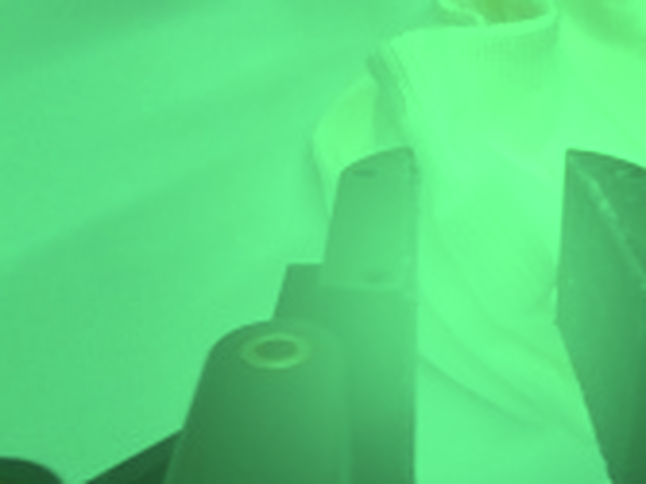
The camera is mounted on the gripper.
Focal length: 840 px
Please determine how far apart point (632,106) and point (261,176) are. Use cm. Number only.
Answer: 6.7
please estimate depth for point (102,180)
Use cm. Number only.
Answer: 13.8
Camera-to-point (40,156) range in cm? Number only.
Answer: 13.7
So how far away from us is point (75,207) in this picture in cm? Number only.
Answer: 13.5
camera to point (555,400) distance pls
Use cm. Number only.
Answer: 12.6
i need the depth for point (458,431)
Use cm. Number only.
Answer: 14.0
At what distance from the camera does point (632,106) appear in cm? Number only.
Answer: 14.5
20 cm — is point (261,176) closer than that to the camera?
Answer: Yes.
